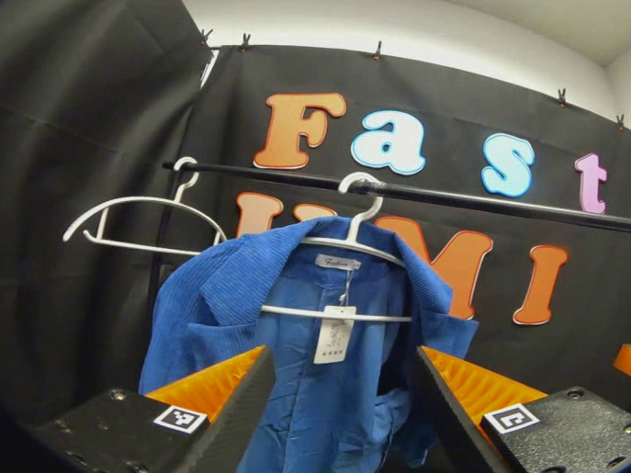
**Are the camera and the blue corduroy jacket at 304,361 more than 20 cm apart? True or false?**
true

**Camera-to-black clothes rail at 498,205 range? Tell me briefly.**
Estimated at 26.3 cm.

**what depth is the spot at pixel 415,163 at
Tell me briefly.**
That's 79.2 cm.

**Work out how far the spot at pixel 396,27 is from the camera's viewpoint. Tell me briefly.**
124.9 cm.

